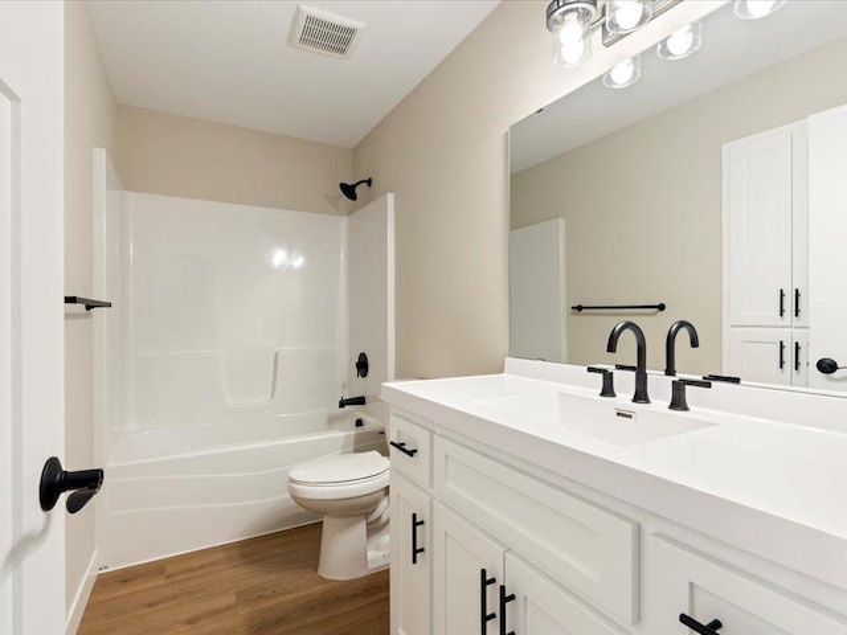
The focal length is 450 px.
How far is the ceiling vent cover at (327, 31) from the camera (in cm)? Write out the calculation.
Endpoints: (292, 21), (356, 40)
True span ~ 30.5 cm
Apparent span = sqrt((356 - 292)**2 + (40 - 21)**2) = 67 px
Distance = focal length * true span / apparent span = 450 * 30.5 / 67 = 204.9 cm
